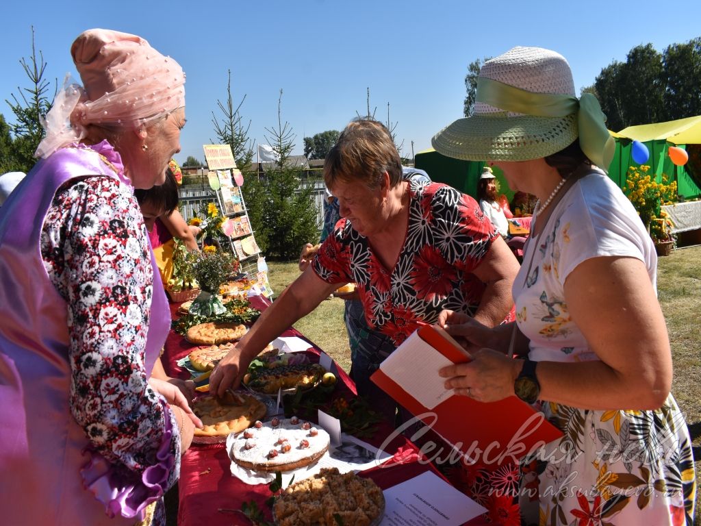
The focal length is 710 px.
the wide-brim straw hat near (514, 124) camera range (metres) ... 1.35
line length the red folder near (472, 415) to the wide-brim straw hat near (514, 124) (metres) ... 0.58
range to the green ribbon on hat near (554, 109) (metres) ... 1.32
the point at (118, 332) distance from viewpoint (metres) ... 1.11
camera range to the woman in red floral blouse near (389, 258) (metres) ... 1.93
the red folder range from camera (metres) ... 1.43
